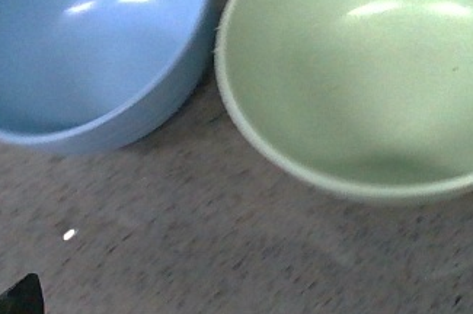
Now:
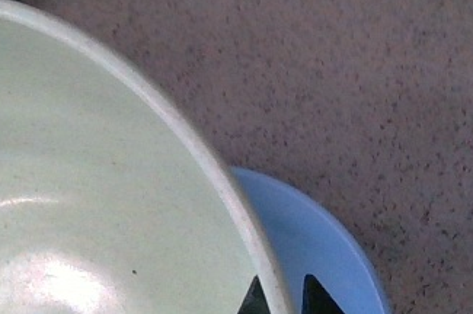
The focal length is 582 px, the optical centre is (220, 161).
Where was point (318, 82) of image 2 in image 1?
out of view
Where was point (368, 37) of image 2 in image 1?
out of view
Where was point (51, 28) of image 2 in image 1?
moved
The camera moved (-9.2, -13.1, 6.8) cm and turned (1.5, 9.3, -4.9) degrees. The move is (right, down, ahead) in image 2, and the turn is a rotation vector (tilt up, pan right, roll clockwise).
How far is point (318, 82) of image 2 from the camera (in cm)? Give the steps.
Same point in image 1: out of view, so can't triangulate
Depth: about 29.3 cm
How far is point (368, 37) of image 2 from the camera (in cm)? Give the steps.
Same point in image 1: out of view, so can't triangulate
Depth: about 30.3 cm
